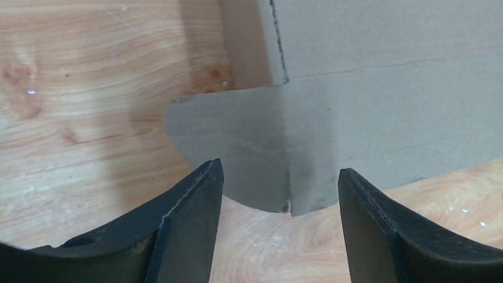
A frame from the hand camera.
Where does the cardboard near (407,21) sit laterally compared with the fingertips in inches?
Right 2.4 in
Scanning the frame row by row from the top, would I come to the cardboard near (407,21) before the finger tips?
Yes
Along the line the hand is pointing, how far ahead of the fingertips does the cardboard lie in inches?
~2.9 in
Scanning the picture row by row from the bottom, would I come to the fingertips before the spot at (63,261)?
No
